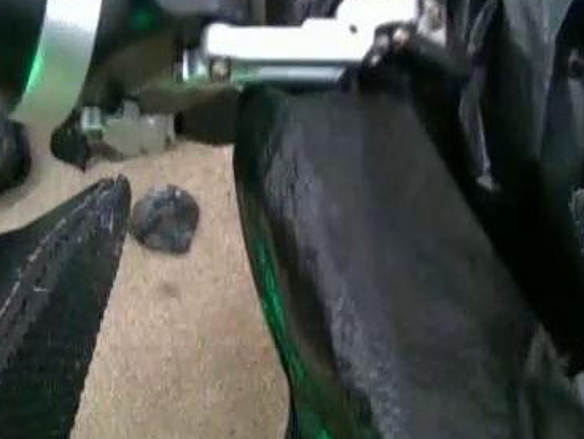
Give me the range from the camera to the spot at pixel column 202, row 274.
44.1 cm
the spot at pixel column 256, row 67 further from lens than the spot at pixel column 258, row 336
no
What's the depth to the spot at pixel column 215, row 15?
12.5 cm
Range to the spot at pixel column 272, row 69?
13.7 cm
